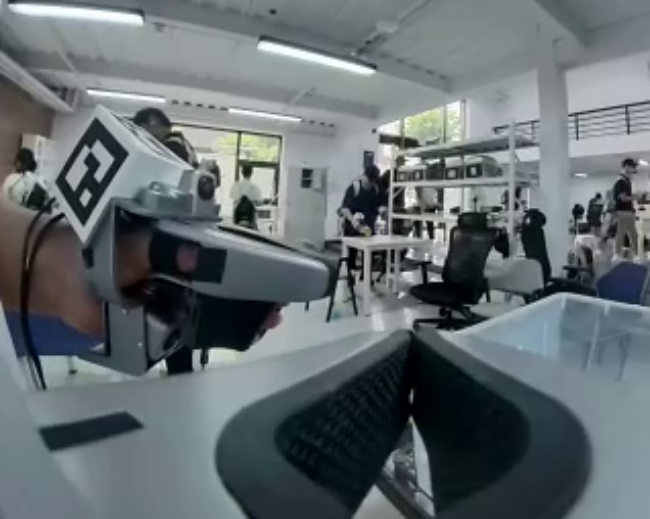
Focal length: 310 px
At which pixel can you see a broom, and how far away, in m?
Not in view.
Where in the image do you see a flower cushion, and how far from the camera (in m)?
Not in the image.
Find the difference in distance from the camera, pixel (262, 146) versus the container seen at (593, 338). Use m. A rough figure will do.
5.1 m.
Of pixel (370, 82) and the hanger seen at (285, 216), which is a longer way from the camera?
Not found.
